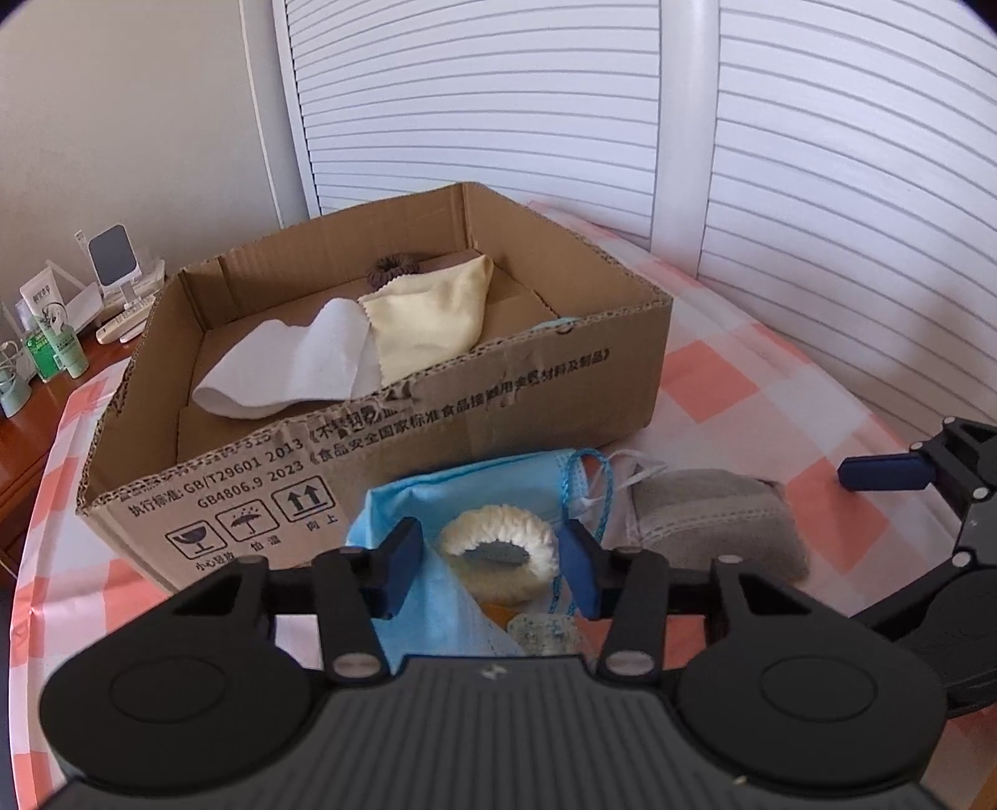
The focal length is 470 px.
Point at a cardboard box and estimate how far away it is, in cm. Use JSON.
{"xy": [185, 490], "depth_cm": 13.0}
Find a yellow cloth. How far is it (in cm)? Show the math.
Position in the image: (427, 319)
Endpoints: (374, 336), (484, 305)
Span in pixels = sqrt((484 - 374)**2 + (336 - 305)**2) = 114 px
Actual span ~ 6.9 cm
Distance = focal length * actual span / span in pixels = 470 * 6.9 / 114 = 28.4 cm
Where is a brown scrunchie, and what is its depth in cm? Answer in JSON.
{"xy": [396, 265], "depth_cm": 35.3}
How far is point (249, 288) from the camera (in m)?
0.322
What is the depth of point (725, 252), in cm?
35.5
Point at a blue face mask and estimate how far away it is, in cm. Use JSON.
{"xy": [545, 473], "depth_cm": 17.3}
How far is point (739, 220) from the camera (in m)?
0.330
